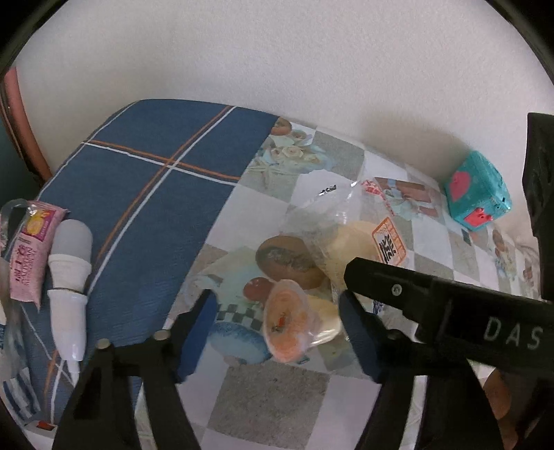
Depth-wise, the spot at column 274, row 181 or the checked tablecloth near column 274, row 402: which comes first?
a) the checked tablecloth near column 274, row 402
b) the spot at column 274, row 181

a) the checked tablecloth near column 274, row 402

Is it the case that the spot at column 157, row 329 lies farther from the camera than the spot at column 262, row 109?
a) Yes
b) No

b) No

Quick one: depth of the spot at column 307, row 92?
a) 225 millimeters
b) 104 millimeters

a) 225 millimeters

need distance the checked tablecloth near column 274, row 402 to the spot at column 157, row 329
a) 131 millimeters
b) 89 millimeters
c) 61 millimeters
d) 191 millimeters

b) 89 millimeters

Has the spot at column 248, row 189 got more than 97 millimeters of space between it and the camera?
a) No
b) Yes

b) Yes

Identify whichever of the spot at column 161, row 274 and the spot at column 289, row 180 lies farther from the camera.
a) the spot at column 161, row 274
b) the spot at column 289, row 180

b) the spot at column 289, row 180

